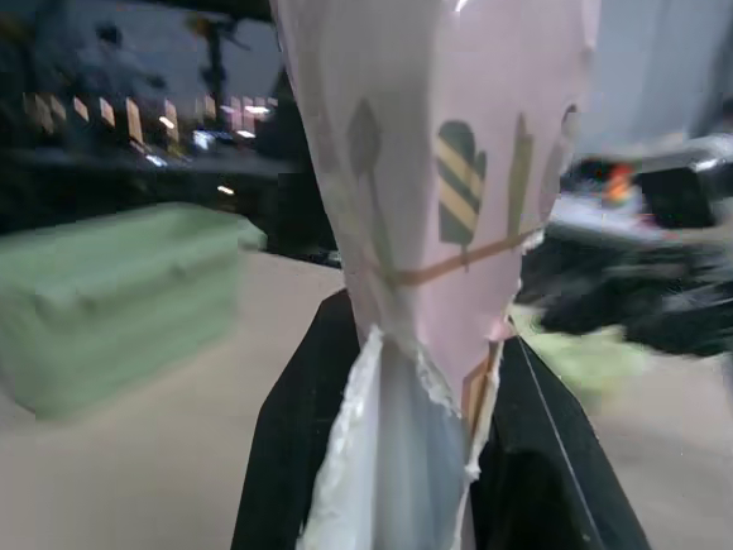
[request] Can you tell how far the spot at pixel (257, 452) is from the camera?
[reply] Measured from the camera, the spot at pixel (257, 452) is 6.5 centimeters away.
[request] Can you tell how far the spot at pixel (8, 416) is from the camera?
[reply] Measured from the camera, the spot at pixel (8, 416) is 39.2 centimeters away.
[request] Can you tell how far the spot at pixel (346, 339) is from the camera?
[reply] Measured from the camera, the spot at pixel (346, 339) is 7.3 centimeters away.
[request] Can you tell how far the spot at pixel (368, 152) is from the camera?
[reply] Measured from the camera, the spot at pixel (368, 152) is 6.9 centimeters away.
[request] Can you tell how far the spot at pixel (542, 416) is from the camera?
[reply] Measured from the camera, the spot at pixel (542, 416) is 6.5 centimeters away.
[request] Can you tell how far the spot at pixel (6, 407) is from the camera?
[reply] Measured from the camera, the spot at pixel (6, 407) is 40.0 centimeters away.
